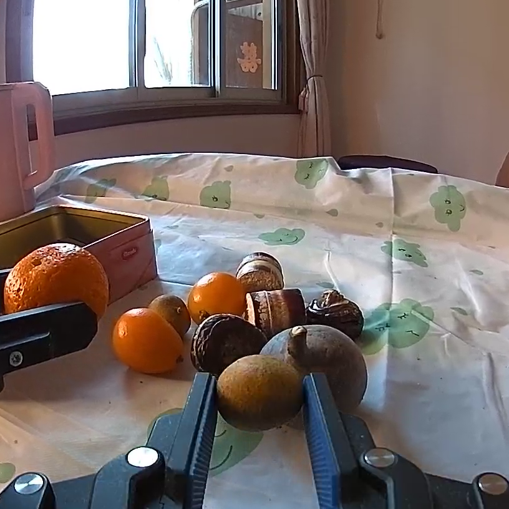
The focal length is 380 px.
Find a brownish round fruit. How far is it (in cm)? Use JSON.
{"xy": [260, 396], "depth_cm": 10.6}
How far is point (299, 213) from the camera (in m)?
0.437
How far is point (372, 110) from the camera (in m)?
2.294
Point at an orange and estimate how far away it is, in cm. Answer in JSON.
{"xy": [59, 272], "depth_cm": 12.9}
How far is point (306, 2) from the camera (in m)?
1.850
